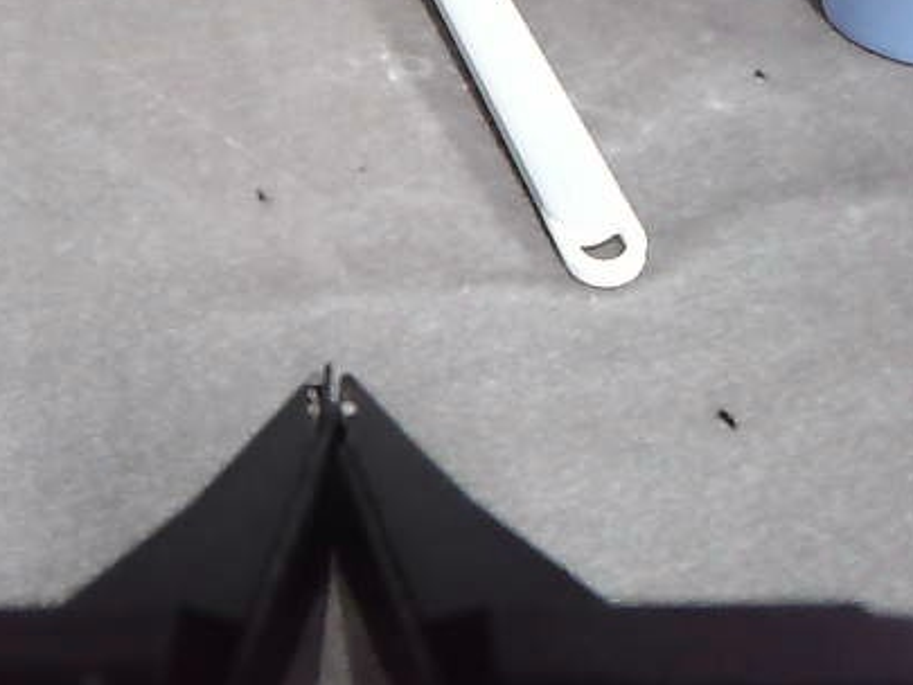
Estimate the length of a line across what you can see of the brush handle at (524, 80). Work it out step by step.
True span ≈ 1.9 cm
Edge pixels: (486, 102), (549, 67)
Span in the image = √((549 − 486)² + (102 − 67)²) = 72 px
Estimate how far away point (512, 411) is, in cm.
21.3
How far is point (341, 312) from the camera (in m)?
0.235
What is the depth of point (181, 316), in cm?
23.7
